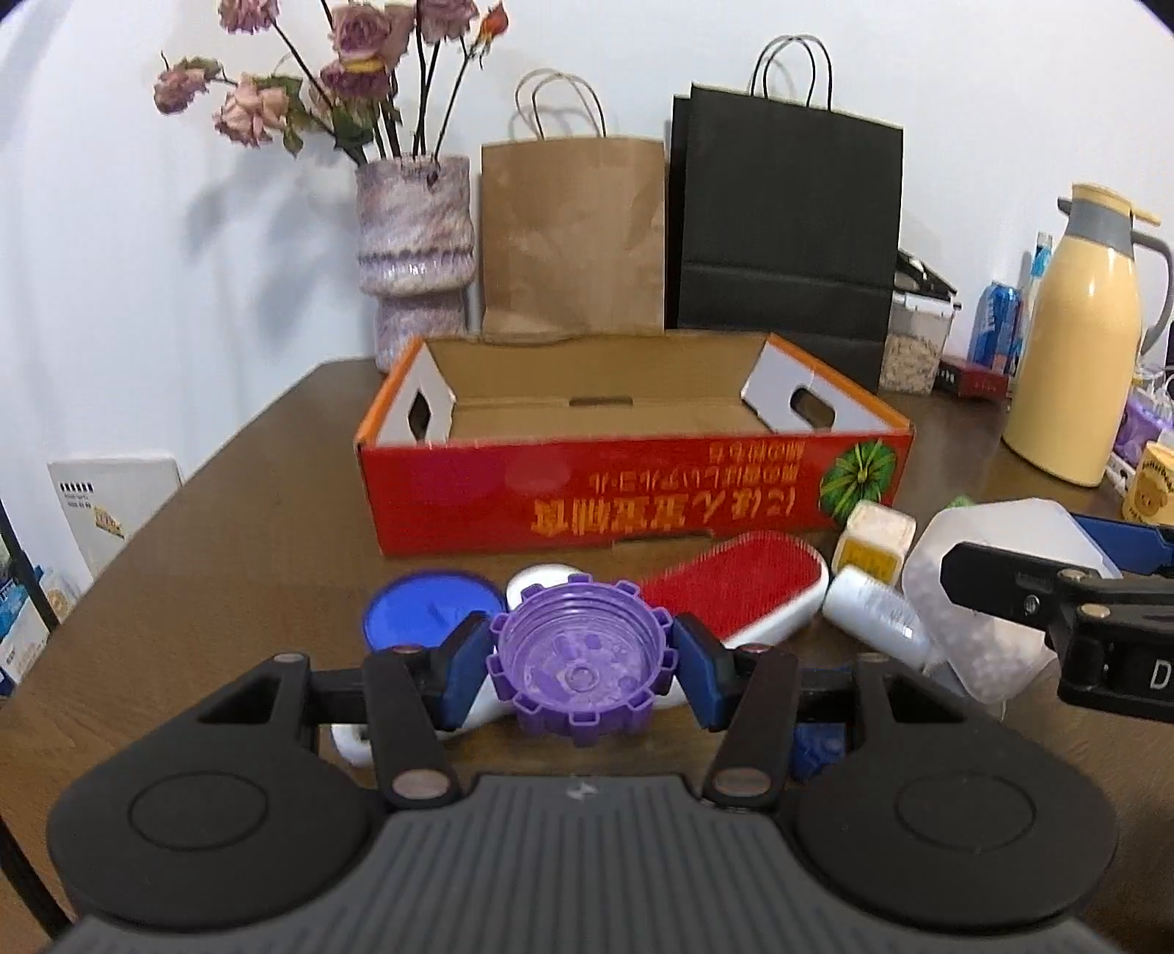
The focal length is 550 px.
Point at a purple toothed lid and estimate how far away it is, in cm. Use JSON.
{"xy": [580, 661], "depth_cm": 14.6}
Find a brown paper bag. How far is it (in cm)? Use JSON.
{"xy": [573, 235], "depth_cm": 54.8}
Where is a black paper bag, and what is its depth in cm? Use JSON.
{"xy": [789, 213], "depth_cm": 49.7}
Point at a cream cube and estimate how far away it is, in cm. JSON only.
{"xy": [877, 540], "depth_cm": 26.4}
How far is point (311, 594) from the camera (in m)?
0.265
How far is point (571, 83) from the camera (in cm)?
51.3
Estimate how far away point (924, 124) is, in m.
0.511
